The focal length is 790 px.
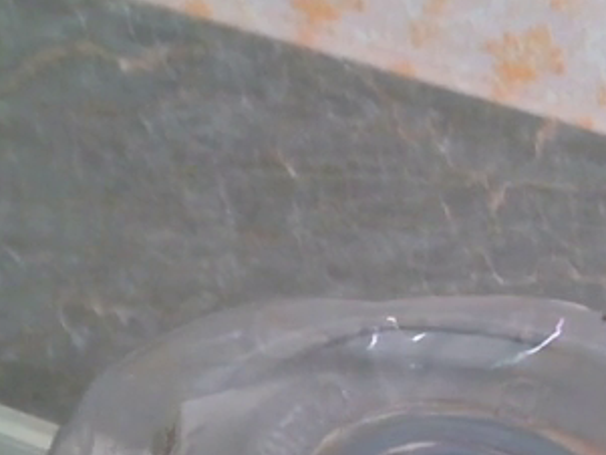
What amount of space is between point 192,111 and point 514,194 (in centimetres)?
21.3

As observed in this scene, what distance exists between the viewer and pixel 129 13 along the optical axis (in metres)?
0.527

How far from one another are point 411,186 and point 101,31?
0.210 meters

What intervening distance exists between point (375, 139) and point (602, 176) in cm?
17.1

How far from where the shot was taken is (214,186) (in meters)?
0.473

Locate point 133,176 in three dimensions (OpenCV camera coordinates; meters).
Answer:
(-0.093, -0.027, 0.464)

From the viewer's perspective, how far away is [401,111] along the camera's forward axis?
53.9cm

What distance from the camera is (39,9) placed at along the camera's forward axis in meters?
0.512

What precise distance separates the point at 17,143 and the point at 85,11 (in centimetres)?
10.8

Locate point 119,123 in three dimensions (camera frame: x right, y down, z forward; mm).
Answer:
(-103, -58, 480)

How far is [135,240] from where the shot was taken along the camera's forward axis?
44.3 cm

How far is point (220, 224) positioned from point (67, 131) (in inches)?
3.90

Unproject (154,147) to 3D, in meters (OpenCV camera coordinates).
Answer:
(-0.084, -0.044, 0.477)

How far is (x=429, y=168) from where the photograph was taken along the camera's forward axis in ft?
1.700

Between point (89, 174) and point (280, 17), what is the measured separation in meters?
0.171

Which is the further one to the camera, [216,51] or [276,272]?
[216,51]

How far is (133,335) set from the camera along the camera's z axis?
414 mm

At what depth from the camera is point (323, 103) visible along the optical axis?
1.725ft

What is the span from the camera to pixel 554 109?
1.872 feet

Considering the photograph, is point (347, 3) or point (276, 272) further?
point (347, 3)
